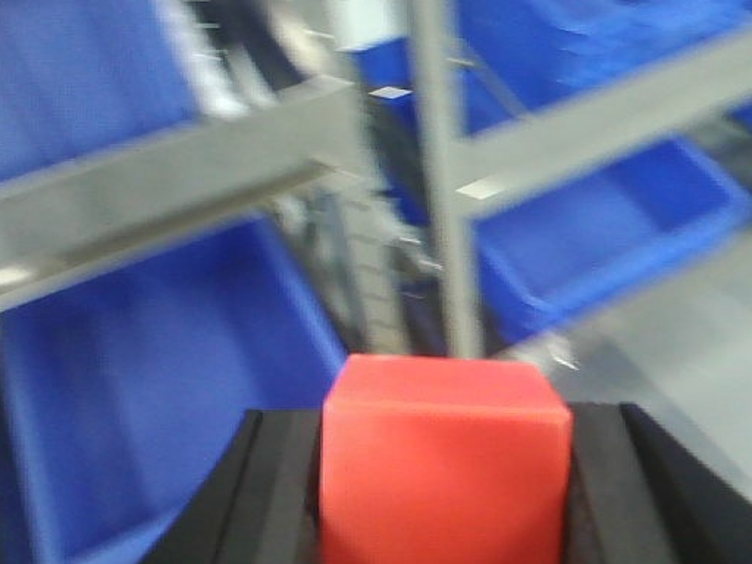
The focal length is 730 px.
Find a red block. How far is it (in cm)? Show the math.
Location: (447, 451)
Edge pixels: (320, 494), (562, 502)
Span in pixels = sqrt((562 - 320)^2 + (502 - 494)^2) = 242 px
Real span: about 3.2 cm
Distance from the camera = focal length * real span / span in pixels = 730 * 3.2 / 242 = 9.7 cm
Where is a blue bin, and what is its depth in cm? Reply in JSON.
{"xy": [137, 367], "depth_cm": 98.9}
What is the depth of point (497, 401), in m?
0.10
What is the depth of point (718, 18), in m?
0.90
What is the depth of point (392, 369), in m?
0.11
